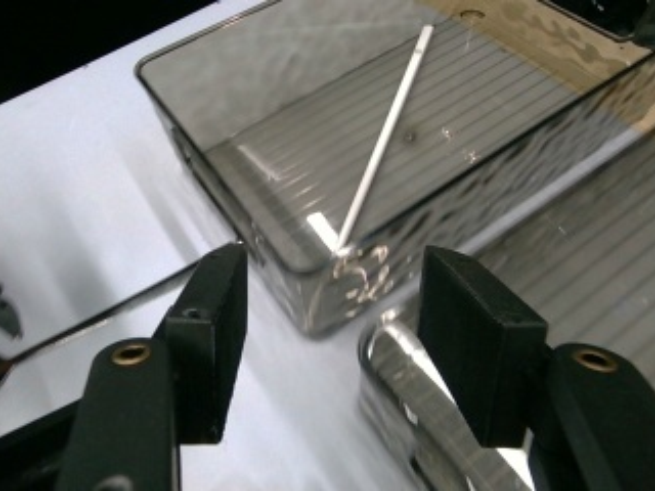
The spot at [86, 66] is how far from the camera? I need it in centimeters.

34.3 cm

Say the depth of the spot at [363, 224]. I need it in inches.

10.0 in

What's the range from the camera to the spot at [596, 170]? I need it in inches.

7.0 in

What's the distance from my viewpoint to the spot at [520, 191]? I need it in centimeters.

24.0 cm

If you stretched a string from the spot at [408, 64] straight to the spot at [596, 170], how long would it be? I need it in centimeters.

17.8 cm

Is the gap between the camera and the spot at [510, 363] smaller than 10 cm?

yes

